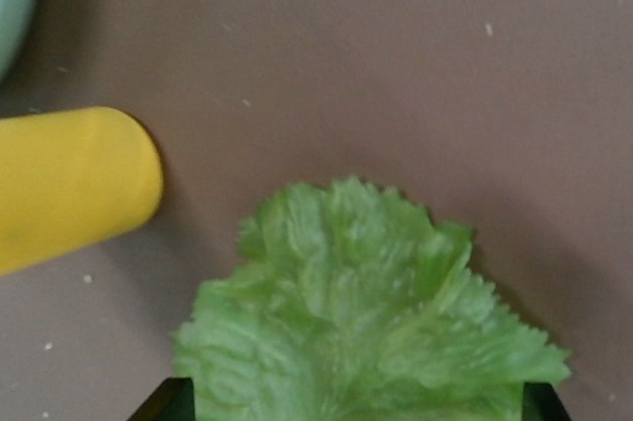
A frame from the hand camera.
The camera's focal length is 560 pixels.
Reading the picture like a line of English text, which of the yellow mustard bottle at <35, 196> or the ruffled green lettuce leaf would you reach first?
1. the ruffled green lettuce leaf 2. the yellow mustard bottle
2
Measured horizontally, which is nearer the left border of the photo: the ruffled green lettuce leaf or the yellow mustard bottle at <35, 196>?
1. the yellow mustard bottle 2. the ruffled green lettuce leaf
1
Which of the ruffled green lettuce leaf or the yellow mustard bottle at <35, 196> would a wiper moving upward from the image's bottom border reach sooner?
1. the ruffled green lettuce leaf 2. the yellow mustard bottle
1
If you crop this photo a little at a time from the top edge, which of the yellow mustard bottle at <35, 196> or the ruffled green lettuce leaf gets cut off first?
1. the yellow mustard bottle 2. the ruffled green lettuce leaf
1
